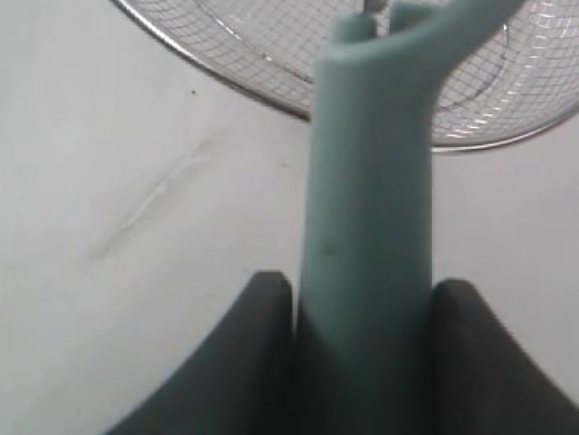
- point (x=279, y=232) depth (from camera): 372mm
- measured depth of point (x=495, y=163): 378mm
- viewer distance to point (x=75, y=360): 356mm
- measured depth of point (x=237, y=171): 383mm
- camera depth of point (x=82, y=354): 357mm
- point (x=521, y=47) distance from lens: 386mm
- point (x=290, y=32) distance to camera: 402mm
